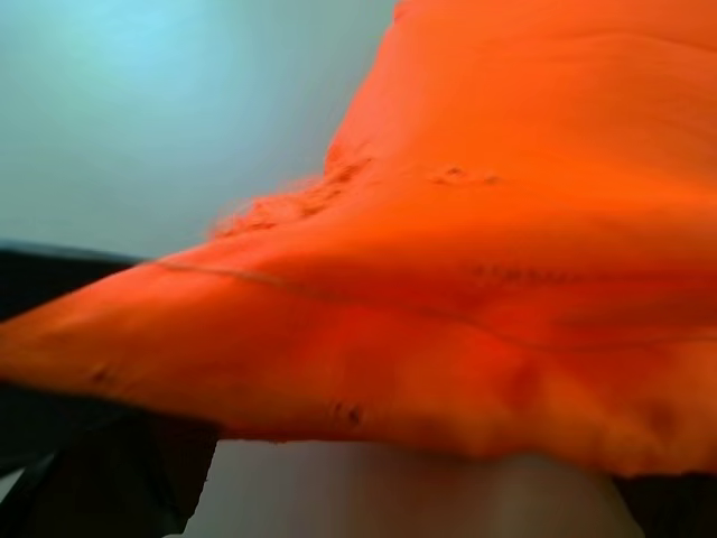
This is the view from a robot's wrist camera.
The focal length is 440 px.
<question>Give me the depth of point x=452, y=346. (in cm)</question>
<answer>~6.0 centimeters.</answer>
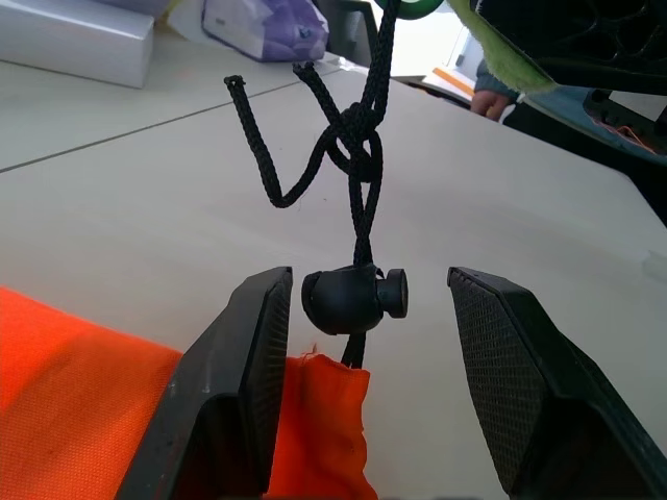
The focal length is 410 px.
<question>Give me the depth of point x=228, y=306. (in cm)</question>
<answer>~8.7 centimeters.</answer>
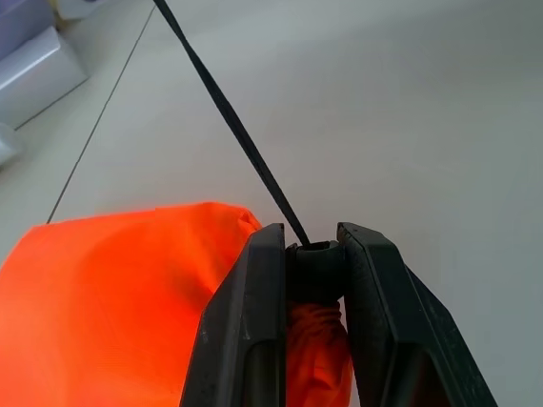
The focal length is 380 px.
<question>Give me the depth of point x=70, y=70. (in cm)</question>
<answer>~35.2 centimeters.</answer>
